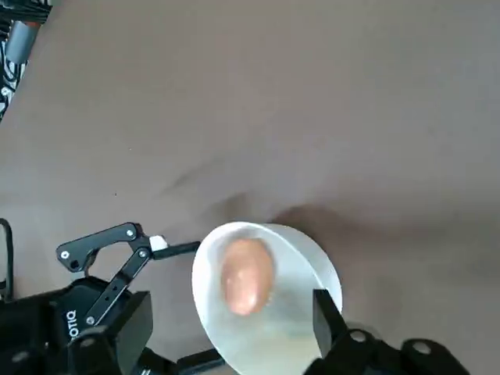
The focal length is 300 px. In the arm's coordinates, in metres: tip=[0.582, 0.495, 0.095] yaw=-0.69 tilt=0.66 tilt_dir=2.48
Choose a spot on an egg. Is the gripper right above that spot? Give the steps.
Egg: at (247, 274)
Going straight down, the gripper lands at: (312, 249)
Offset right in the image ≈ -0.027 m
Offset up in the image ≈ -0.012 m
Image right, in the arm's axes = (cos(yaw), sin(yaw)) = (cos(-0.69), sin(-0.69)) = (0.771, -0.637)
Image up, in the arm's axes = (-sin(yaw), cos(yaw)) = (0.637, 0.771)
Move = offset right × image right + offset up × image up = -0.027 × (0.771, -0.637) + (-0.012) × (0.637, 0.771) = (-0.028, 0.008) m
New position = tip + move = (0.582, 0.495) + (-0.028, 0.008) = (0.554, 0.503) m
Length of the move = √((-0.028)² + 0.008²) = 0.029 m
Lined up (within 0.02 m)? 0.029 ≥ 0.02, so no
